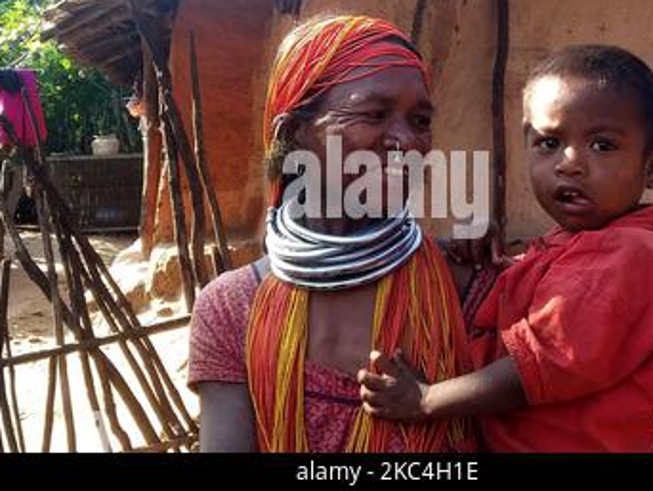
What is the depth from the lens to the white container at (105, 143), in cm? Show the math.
Opposite edges: (90, 145), (120, 145)
Real size across the line of sight ~ 25.7 cm
Apparent size = 120 - 90 = 30 px
Focal length ~ 760 px
Distance = focal length * real size / apparent size = 760 * 25.7 / 30 = 651.1 cm
